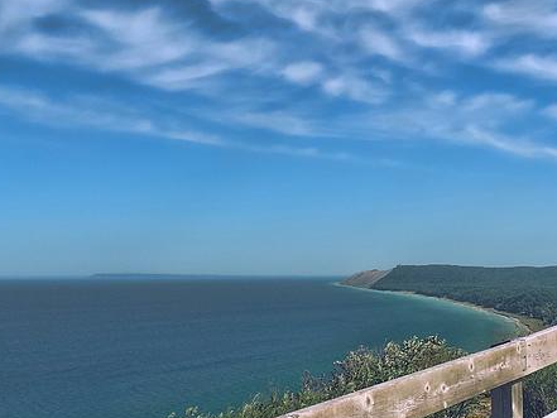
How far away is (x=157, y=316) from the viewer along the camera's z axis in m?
76.0

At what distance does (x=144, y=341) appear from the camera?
4731 centimetres

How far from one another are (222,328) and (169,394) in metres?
31.7

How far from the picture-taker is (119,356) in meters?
38.5

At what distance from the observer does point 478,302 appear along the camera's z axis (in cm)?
7902

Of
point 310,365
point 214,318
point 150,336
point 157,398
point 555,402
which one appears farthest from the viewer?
point 214,318

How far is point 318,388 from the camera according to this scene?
1423cm

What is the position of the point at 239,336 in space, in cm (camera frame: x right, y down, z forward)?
(-291, 950, 4883)

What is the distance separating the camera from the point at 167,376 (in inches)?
1161

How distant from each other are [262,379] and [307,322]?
34601 millimetres

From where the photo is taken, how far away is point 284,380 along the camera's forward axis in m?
25.4

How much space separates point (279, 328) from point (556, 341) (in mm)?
51767

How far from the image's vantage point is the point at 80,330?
59.7 meters

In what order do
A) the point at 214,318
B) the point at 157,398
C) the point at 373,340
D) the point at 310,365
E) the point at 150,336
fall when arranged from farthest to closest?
the point at 214,318, the point at 150,336, the point at 373,340, the point at 310,365, the point at 157,398

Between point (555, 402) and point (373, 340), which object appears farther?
point (373, 340)

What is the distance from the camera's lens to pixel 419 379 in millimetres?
2649

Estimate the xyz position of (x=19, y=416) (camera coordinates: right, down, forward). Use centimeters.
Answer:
(-899, 719, 2215)

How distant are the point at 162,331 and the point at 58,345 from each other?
10.9 meters

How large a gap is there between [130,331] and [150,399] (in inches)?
1328

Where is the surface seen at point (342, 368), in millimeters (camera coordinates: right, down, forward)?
(1400, 3514, 14559)

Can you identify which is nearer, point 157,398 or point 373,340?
point 157,398

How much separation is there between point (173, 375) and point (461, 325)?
1004 inches

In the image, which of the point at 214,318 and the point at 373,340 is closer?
the point at 373,340
